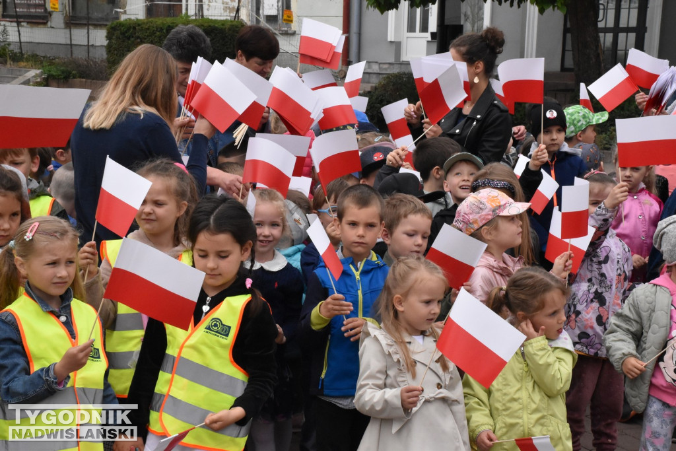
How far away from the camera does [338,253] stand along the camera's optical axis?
3746mm

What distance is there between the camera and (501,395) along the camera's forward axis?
3316 mm

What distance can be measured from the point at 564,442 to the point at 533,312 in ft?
1.86

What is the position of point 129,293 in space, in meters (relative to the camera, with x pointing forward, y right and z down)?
(2.78, -0.75, 0.24)

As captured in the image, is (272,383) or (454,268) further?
(454,268)

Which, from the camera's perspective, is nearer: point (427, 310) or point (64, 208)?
point (427, 310)

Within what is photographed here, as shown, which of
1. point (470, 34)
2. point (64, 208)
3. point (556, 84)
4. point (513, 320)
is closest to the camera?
point (513, 320)

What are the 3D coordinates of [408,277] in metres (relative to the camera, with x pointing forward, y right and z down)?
(3.21, 0.29, 0.22)

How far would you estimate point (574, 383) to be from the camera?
448 centimetres

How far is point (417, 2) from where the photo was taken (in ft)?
44.9

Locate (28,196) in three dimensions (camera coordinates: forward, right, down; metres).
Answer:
(3.73, -1.48, -0.14)

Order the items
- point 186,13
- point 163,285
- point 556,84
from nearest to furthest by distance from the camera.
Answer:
point 163,285 < point 556,84 < point 186,13

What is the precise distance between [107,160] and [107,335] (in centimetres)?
73

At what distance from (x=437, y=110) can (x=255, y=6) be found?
16.9 meters

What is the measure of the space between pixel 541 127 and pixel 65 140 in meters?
3.24

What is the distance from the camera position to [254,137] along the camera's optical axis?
13.0ft

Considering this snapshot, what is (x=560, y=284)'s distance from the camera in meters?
3.38

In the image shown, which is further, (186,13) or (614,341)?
(186,13)

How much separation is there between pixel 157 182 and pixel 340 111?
5.98 feet

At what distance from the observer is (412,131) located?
5.97 metres

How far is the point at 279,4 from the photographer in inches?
805

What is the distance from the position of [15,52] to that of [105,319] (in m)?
18.8

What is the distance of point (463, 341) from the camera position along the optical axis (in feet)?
9.54
